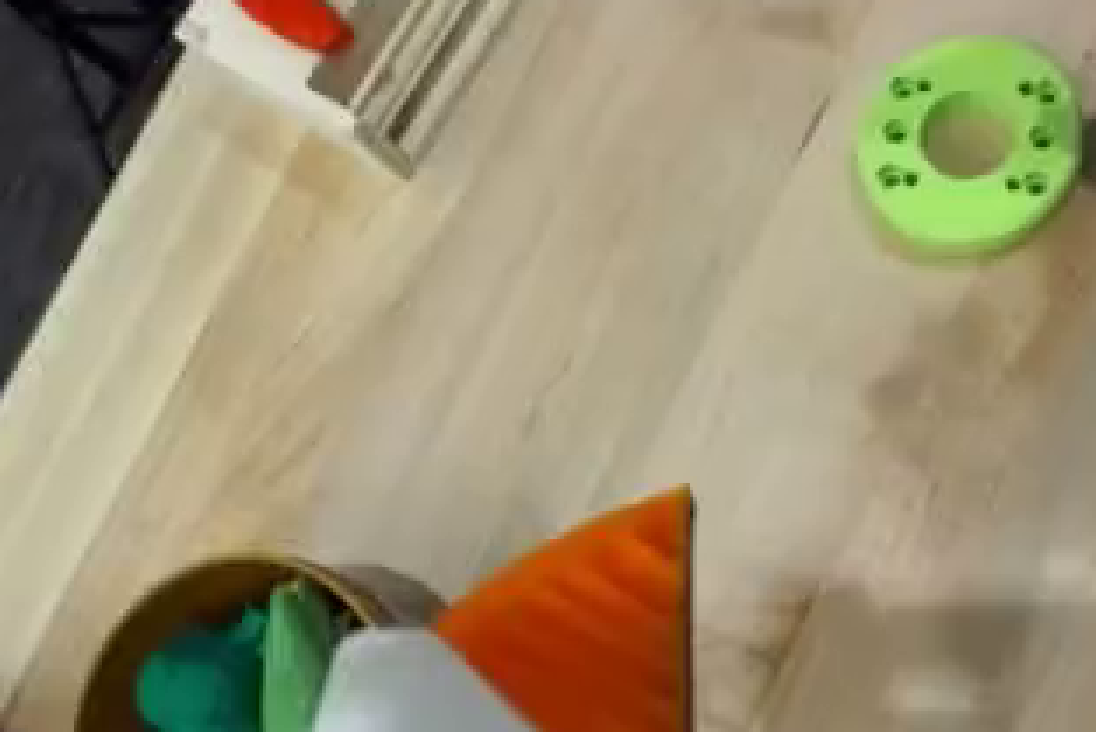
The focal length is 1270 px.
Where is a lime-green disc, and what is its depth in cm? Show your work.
Position in the image: (957, 208)
Edges: (856, 148), (1080, 148)
Size in pixels = 1080 - 856 = 224 px
Physical size ~ 8.7 cm
Depth = focal length * physical size / size in pixels = 1270 * 8.7 / 224 = 49.3 cm
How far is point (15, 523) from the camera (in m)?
0.614
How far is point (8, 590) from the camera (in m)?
0.609
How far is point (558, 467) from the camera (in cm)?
54.7
